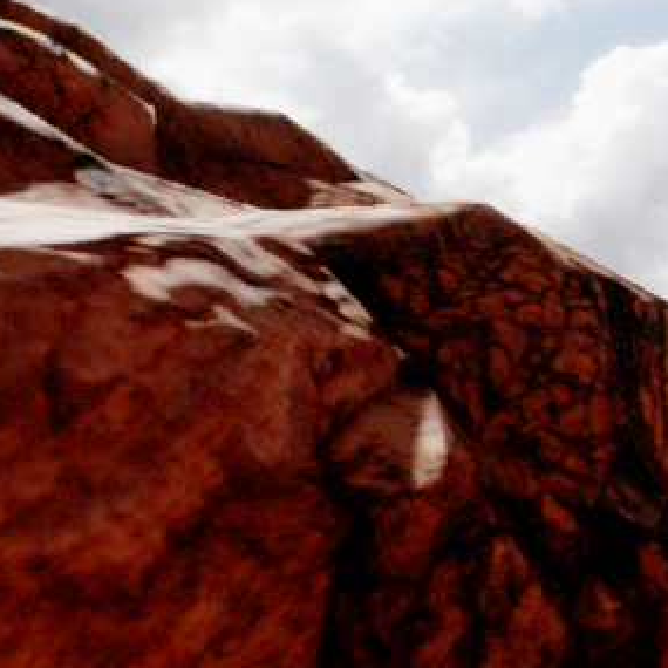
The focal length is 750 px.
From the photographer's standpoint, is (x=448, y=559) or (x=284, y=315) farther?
(x=284, y=315)

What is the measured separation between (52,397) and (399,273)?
4.66 m

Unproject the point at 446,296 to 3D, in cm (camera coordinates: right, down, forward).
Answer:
(125, -42, 801)

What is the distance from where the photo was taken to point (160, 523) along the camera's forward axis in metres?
4.64

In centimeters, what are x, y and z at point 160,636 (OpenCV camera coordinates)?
(-91, 163, 439)

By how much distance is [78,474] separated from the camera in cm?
423

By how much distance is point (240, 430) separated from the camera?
521cm

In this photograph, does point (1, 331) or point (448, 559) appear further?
point (448, 559)

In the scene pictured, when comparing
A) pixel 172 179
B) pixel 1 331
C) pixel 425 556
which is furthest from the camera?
pixel 172 179

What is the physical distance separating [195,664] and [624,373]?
22.3 feet

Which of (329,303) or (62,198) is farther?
(62,198)

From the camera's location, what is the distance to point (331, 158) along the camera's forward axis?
26.3 metres

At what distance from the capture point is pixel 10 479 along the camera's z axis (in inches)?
155

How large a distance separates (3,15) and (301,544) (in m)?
19.0

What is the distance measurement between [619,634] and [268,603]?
3.14 m

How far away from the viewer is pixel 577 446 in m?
7.24

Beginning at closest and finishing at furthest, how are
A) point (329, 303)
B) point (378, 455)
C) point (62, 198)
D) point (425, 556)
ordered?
point (425, 556) → point (378, 455) → point (329, 303) → point (62, 198)

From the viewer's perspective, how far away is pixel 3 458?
3.91 metres

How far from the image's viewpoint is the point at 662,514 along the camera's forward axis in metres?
7.13

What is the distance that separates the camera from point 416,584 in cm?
536

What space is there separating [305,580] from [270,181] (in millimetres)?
18590

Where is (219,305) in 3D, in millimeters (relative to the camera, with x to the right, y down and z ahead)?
(-766, -214, 5381)

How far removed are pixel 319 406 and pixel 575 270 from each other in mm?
4624
